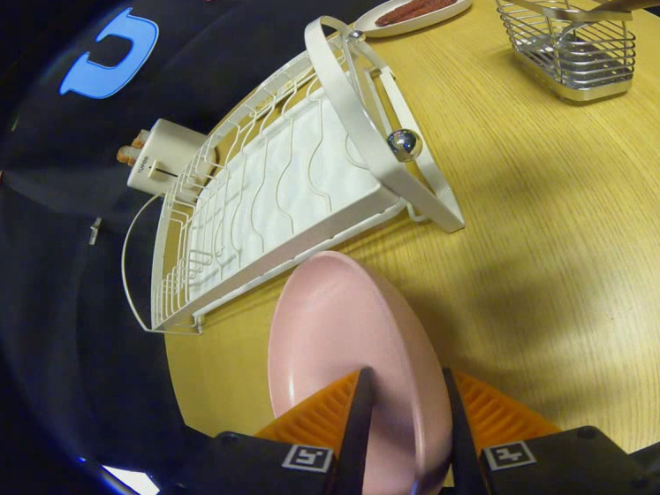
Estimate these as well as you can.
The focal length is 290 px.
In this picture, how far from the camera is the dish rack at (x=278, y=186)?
0.312 m

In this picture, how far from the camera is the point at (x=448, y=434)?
0.074 m

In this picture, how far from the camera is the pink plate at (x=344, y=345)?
0.174 m

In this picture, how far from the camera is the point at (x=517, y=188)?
0.145 m

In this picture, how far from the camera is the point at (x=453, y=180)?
0.179 m

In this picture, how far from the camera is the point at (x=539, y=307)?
0.119 m

